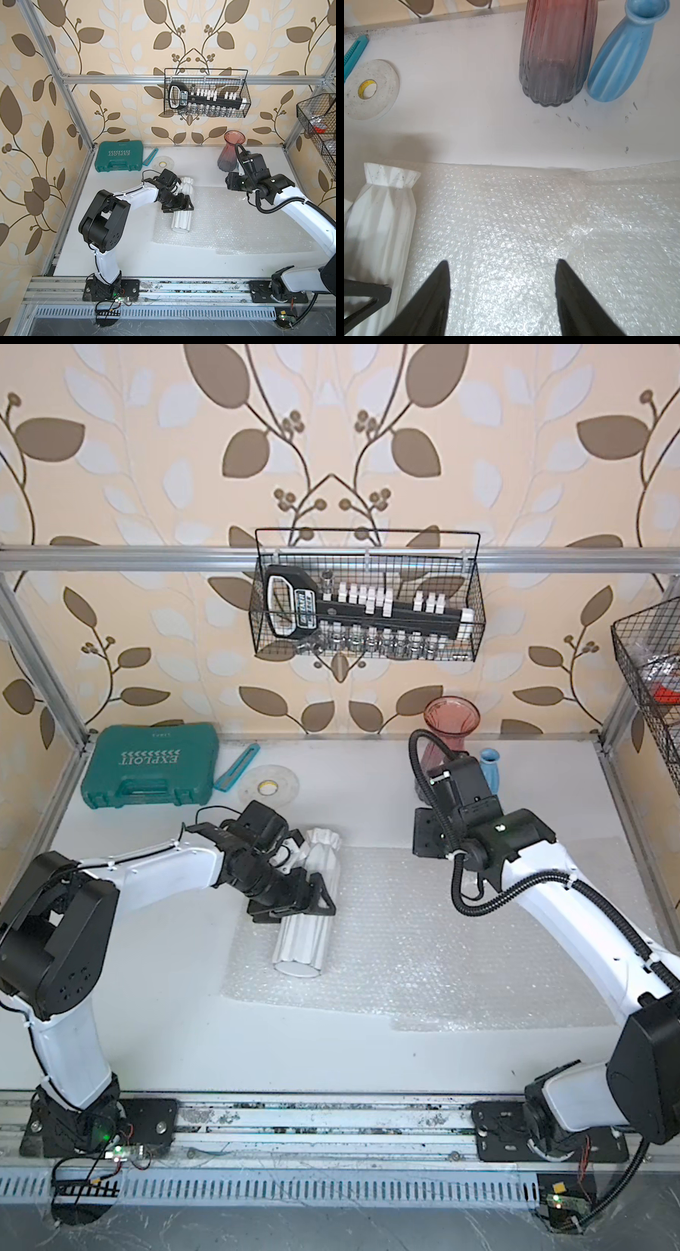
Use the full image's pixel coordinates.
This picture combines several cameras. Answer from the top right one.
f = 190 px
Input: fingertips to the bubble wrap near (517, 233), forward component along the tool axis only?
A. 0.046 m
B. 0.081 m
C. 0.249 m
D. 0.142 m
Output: D
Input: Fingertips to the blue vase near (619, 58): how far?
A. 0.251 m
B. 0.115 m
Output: A
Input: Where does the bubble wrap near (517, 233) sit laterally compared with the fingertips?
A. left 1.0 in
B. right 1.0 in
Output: B
